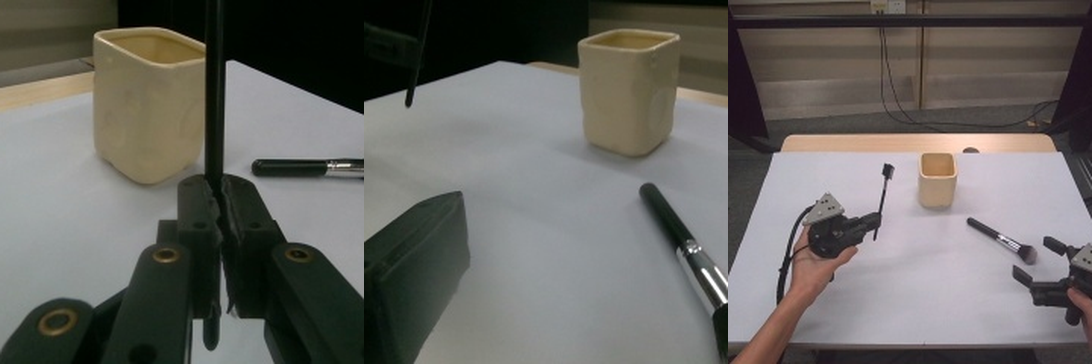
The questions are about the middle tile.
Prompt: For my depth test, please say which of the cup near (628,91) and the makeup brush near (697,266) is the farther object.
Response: The cup is further.

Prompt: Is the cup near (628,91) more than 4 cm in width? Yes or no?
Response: Yes

